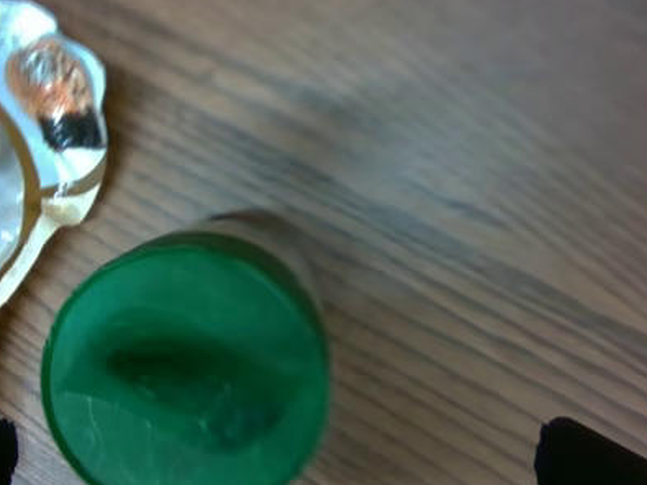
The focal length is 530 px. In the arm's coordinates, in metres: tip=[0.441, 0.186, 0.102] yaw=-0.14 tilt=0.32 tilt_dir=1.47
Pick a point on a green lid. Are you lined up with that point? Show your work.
Green lid: pixel (185, 366)
Where the gripper would land: (286, 397)
Offset right in the image ≈ -0.022 m
Offset up in the image ≈ 0.007 m
Image right, in the arm's axes = (cos(yaw), sin(yaw)) = (cos(-0.14), sin(-0.14)) = (0.990, -0.140)
Image up, in the arm's axes = (-sin(yaw), cos(yaw)) = (0.140, 0.990)
Move = offset right * image right + offset up * image up = -0.022 * (0.990, -0.140) + 0.007 * (0.140, 0.990) = (-0.021, 0.010) m
Goal = tip + move = (0.441, 0.186) + (-0.021, 0.010) = (0.420, 0.196) m
Length of the move = sqrt((-0.021)^2 + 0.010^2) = 0.023 m
Lined up (within 0.02 m)? 0.023 >= 0.02, so no
